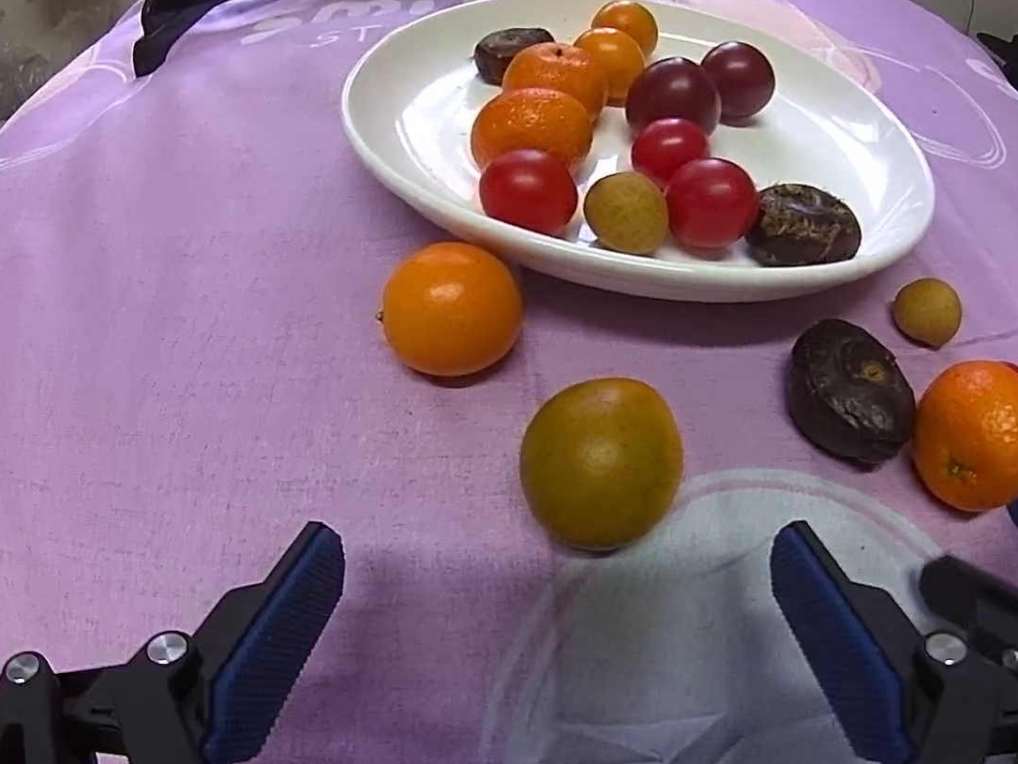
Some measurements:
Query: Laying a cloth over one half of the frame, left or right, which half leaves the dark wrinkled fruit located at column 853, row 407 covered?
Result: Right.
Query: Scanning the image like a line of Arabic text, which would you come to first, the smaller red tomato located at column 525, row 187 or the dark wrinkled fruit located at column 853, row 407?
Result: The dark wrinkled fruit.
